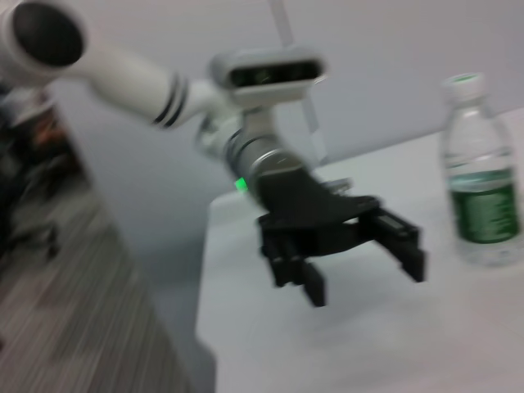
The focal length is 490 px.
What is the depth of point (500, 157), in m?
0.430
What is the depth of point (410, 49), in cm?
80.6
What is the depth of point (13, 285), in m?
2.720
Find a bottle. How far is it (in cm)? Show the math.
Position in the image: (479, 172)
Opposite edges: (461, 74), (498, 265)
Apparent span = √((498 − 461)² + (265 − 74)²) = 195 px
Actual span ≈ 17.8 cm
Depth = focal length × actual span / apparent span = 490 × 17.8 / 195 = 44.7 cm
